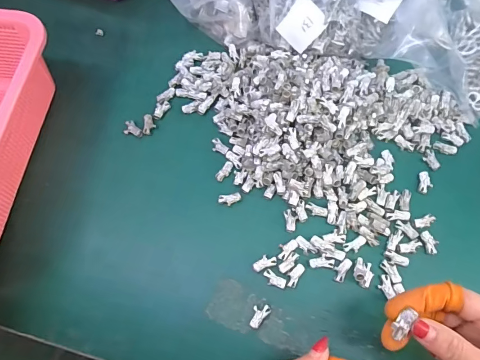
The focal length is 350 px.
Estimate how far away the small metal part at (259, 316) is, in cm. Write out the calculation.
Edges: (264, 304), (257, 329)
Actual size ≈ 2.3 cm
Apparent size = sqrt((264 - 257)^2 + (329 - 304)^2) = 26 px
Distance = focal length * actual size / apparent size = 350 * 2.3 / 26 = 31.0 cm
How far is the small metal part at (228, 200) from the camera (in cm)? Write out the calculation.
Edges: (217, 201), (241, 197)
Actual size ≈ 2.5 cm
Apparent size = sqrt((241 - 217)^2 + (201 - 197)^2) = 24 px
Distance = focal length * actual size / apparent size = 350 * 2.5 / 24 = 36.5 cm
